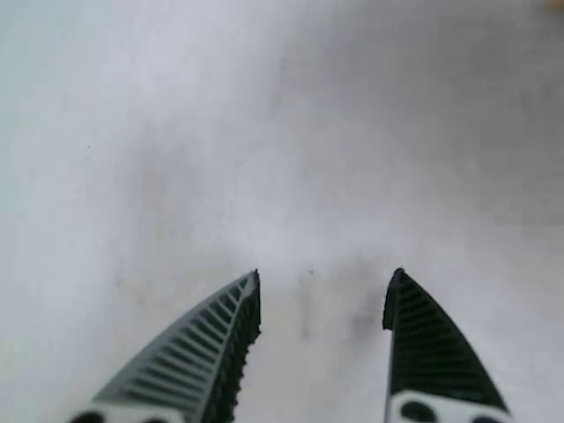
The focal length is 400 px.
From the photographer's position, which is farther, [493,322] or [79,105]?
[79,105]

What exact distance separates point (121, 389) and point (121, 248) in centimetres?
10.2

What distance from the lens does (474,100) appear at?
0.132 m

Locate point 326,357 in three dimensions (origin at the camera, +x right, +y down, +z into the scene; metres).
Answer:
(0.015, 0.051, 0.138)

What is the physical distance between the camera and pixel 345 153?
0.144m

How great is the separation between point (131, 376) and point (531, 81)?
0.141 m

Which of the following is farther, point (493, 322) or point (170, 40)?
point (170, 40)

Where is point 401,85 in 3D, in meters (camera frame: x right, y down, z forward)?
(0.042, -0.044, 0.141)

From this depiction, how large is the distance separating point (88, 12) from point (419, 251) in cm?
19.1

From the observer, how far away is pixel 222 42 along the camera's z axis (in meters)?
0.169

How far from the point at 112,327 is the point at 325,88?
131mm

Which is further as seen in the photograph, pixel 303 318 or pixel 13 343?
pixel 13 343

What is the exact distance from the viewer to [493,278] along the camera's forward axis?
0.404 feet

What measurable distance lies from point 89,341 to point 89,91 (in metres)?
0.115

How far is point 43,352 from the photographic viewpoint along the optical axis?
0.593 ft

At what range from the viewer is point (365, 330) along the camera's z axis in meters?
0.134

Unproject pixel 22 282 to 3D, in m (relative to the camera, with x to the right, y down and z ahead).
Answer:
(-0.123, 0.034, 0.190)

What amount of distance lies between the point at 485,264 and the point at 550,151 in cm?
4.0

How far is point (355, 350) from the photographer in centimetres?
13.4

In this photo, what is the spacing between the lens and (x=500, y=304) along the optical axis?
0.122 meters

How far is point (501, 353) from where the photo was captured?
0.120m
